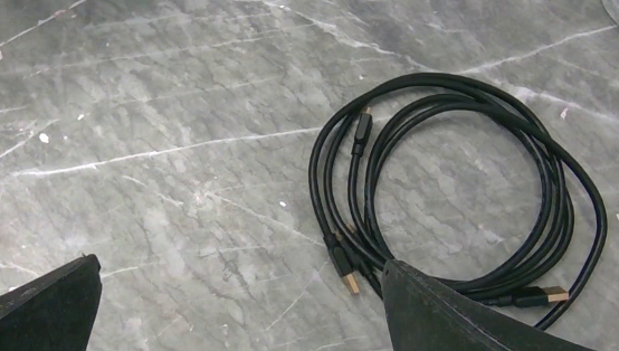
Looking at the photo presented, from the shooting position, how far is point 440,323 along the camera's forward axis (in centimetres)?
10.2

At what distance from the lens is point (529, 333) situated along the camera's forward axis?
9.1 centimetres

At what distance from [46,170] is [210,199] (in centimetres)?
11.5

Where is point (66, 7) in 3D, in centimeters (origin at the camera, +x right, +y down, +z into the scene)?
(-18.2, -12.6, 35.2)

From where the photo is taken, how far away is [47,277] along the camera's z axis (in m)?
0.12

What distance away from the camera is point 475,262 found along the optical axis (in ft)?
1.04

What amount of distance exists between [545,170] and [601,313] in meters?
0.10

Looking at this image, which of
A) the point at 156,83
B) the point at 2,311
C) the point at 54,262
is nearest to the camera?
the point at 2,311

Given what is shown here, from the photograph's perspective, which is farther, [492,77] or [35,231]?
[492,77]

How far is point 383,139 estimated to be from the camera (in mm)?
330

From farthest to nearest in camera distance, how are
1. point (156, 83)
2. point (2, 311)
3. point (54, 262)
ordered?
point (156, 83)
point (54, 262)
point (2, 311)

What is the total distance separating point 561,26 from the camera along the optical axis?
37.4 cm

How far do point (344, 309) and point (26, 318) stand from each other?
0.23m

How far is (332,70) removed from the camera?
35.1 cm

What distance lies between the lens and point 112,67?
1.116ft

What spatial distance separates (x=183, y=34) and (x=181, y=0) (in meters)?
0.03

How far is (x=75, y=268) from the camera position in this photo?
12.5 cm

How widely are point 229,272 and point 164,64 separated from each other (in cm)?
15.6

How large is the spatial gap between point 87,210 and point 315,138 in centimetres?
16.1

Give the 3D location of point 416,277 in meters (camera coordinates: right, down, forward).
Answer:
(0.027, 0.026, 0.124)

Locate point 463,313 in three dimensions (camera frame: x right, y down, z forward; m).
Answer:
(0.031, 0.028, 0.100)

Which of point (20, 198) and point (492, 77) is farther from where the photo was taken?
point (492, 77)

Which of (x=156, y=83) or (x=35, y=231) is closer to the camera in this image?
(x=35, y=231)
